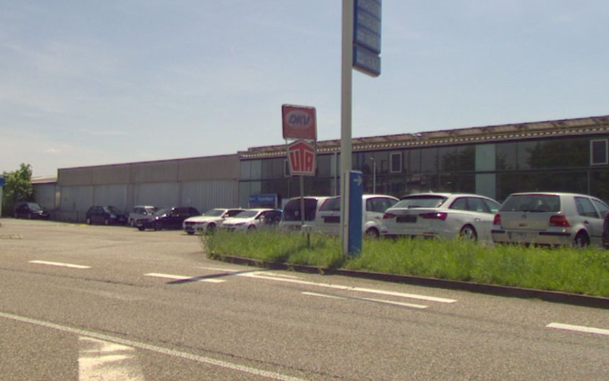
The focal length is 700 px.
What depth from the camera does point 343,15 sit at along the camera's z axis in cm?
1485

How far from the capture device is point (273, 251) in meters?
12.7

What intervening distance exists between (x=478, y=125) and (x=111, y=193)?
3089 cm

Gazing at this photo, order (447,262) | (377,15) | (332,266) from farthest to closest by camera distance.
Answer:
(377,15), (332,266), (447,262)

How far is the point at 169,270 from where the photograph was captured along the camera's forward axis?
10919 millimetres

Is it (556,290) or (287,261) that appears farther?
(287,261)

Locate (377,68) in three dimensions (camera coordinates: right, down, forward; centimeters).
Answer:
(157, -265, 1598)

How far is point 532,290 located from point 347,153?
19.9 feet

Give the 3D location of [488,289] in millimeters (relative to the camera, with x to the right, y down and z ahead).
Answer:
(2328, 1241, 9687)

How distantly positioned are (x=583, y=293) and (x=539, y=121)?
24.1 metres

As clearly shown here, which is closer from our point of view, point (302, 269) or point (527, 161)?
point (302, 269)

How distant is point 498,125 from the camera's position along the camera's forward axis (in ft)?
109

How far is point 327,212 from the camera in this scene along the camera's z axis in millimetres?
18517

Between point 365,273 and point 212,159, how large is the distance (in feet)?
115

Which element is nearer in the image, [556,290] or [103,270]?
[556,290]

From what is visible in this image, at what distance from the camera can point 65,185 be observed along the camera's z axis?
194ft

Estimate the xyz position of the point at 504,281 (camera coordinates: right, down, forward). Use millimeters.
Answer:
(2496, 1128, 9611)

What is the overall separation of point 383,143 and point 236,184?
37.2 ft

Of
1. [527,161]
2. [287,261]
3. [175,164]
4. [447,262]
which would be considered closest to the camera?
[447,262]

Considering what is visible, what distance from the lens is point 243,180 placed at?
1687 inches

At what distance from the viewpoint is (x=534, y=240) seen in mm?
13505

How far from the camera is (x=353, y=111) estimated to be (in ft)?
48.9

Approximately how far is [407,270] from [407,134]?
26.5 m
